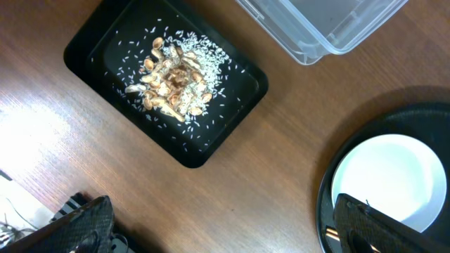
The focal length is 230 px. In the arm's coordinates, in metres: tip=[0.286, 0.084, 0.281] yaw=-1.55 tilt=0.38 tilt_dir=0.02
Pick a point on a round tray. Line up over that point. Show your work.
Round tray: at (419, 121)
Where the gripper would land: (225, 134)
Offset right in the image ≈ 0.324 m
Offset up in the image ≈ 0.023 m
Image right, in the arm's axes = (cos(yaw), sin(yaw)) = (cos(-1.55), sin(-1.55)) = (0.021, -1.000)
Image up, in the arm's axes = (-sin(yaw), cos(yaw)) = (1.000, 0.021)
Move = offset right * image right + offset up * image up = 0.324 * (0.021, -1.000) + 0.023 * (1.000, 0.021) = (0.030, -0.324) m
Goal = tip + move = (0.286, 0.084) + (0.030, -0.324) = (0.316, -0.240) m
Distance to move = sqrt(0.030^2 + (-0.324)^2) = 0.325 m
Already lined up (within 0.02 m)? 0.325 >= 0.02, so no
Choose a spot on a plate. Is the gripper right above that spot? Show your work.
Plate: at (389, 173)
Where the gripper would land: (225, 134)
Offset right in the image ≈ 0.281 m
Offset up in the image ≈ -0.065 m
Image right, in the arm's axes = (cos(yaw), sin(yaw)) = (cos(-1.55), sin(-1.55)) = (0.021, -1.000)
Image up, in the arm's axes = (-sin(yaw), cos(yaw)) = (1.000, 0.021)
Move = offset right * image right + offset up * image up = 0.281 * (0.021, -1.000) + (-0.065) * (1.000, 0.021) = (-0.059, -0.282) m
Goal = tip + move = (0.286, 0.084) + (-0.059, -0.282) = (0.227, -0.198) m
Distance to move = sqrt((-0.059)^2 + (-0.282)^2) = 0.288 m
Lined up (within 0.02 m)? 0.288 >= 0.02, so no
